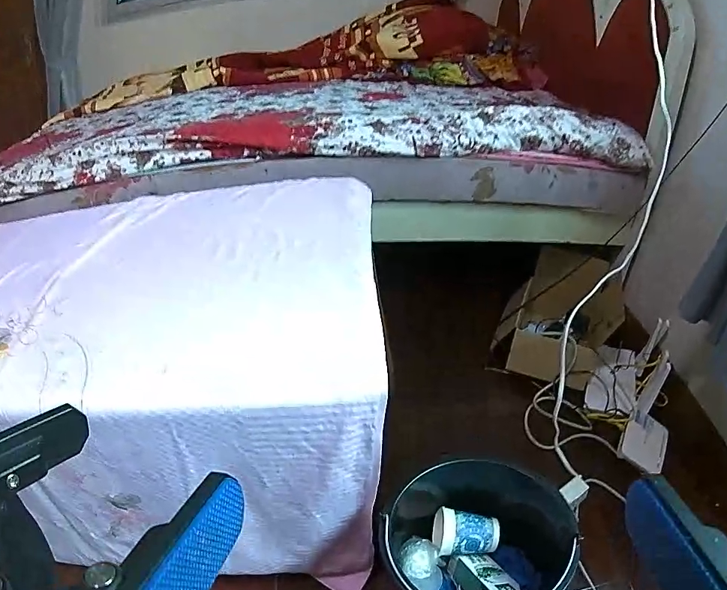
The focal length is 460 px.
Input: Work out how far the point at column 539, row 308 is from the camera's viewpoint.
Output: 1.167 meters.
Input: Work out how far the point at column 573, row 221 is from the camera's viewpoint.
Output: 1.022 meters.
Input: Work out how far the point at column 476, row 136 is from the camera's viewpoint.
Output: 0.916 meters.
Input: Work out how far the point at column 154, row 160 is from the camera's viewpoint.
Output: 0.871 meters.
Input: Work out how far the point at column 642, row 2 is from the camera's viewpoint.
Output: 0.860 meters.
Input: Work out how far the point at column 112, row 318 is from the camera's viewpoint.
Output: 0.512 meters.
